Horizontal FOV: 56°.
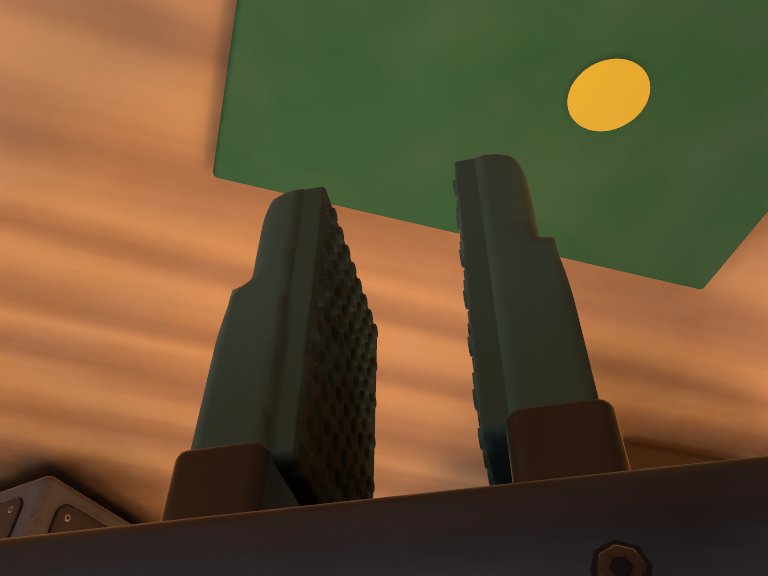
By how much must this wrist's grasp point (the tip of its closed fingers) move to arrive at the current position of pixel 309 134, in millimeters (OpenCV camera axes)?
(-30, -46, 115)

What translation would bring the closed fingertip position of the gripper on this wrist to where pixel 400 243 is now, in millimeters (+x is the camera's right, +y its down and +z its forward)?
(2, -12, 160)

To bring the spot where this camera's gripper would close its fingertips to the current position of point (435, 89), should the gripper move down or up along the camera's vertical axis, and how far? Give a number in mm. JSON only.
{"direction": "up", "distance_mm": 58}

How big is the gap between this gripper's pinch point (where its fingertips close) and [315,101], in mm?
123

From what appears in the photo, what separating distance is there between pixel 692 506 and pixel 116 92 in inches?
9.23

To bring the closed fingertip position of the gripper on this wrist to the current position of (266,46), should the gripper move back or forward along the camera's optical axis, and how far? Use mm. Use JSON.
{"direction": "forward", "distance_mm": 94}

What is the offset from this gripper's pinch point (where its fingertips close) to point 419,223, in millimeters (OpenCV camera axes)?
(8, -18, 142)

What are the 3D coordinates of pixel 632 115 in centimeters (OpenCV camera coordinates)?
(8.2, -5.7, 23.8)

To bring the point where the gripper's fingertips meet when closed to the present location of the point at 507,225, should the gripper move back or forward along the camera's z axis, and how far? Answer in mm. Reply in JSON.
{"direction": "back", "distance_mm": 30}

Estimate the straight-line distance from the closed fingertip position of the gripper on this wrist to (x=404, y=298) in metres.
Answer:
0.182

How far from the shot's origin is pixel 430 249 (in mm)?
293

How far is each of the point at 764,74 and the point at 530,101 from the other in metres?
0.073

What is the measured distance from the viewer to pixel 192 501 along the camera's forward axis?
0.260ft

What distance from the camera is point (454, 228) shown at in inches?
10.81

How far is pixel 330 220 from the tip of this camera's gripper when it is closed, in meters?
0.020

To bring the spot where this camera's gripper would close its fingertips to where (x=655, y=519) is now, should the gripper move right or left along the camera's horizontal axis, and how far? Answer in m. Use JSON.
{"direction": "right", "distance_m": 0.018}

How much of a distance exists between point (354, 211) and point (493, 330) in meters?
0.195

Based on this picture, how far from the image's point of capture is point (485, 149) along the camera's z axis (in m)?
0.250

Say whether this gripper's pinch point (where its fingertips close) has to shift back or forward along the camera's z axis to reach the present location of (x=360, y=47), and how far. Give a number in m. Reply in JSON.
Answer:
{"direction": "forward", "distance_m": 0.093}

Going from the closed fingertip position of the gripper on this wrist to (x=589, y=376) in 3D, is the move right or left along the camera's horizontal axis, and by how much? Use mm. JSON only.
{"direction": "right", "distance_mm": 18}
